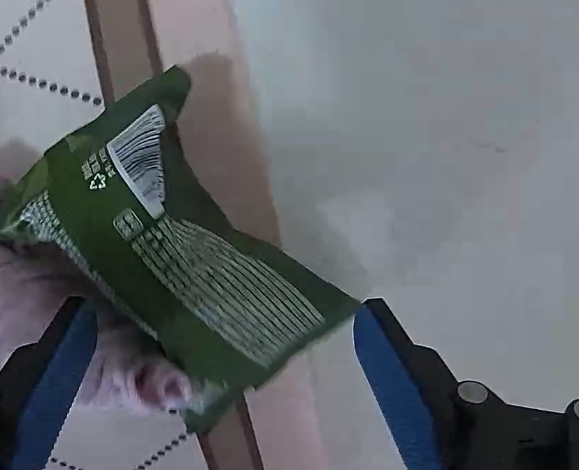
Query: Estimate how far from the lens the green packet at 172,248 is. Roughly is fine.
Result: 5 inches.
Query: Is pixel 31,425 at less than 1 inch from the camera?
Result: No.
Query: What's the distance to pixel 324,417 from the camera position? Roughly is fine.
Result: 7 inches.
Query: what depth is pixel 112,428 at
Roughly is fine.
Result: 7 inches.
Query: How far off is pixel 439,285 from whoever took this picture? Roughly is fine.
Result: 7 inches.
Query: Between pixel 66,82 and pixel 478,181, which is nearer the lens?
Result: Pixel 66,82.
Query: Depth reading at pixel 232,433? Roughly is fine.
Result: 7 inches.
Query: Distance between pixel 232,433 and the green packet at 172,248 please
Roughly is fine.
Result: 4 inches.
